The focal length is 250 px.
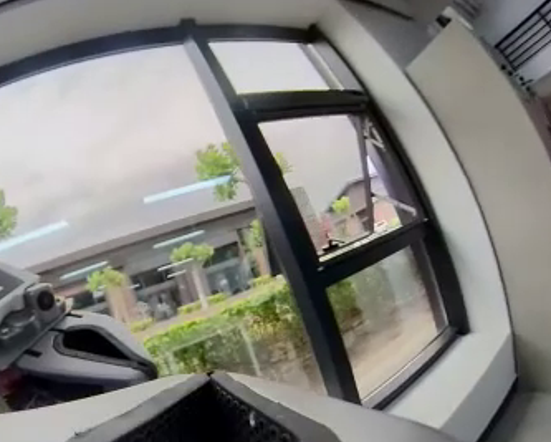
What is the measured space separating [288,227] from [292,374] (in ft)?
1.747

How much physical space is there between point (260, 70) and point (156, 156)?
2.316 ft

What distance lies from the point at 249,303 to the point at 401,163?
1.005m

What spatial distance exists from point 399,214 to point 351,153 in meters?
0.365

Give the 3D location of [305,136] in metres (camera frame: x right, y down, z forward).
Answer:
(0.141, -0.378, 1.157)

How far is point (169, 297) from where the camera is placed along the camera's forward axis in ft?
2.628

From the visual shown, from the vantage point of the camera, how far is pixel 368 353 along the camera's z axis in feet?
3.190

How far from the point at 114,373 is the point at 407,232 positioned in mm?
1232

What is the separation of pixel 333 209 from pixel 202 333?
0.722 m

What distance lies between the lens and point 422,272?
124.7 centimetres

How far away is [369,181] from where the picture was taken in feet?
4.078

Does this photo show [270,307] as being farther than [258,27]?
No

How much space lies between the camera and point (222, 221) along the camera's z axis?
95.4 centimetres

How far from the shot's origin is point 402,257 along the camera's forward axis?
121.9cm

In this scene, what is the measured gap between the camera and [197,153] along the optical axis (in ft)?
3.287

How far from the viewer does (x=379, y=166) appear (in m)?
1.272

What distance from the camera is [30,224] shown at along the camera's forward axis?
0.657 meters

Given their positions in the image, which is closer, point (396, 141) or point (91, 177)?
point (91, 177)

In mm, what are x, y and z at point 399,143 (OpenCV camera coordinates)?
(637, -395, 1284)

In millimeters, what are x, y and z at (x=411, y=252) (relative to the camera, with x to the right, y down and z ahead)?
(684, 142, 1254)
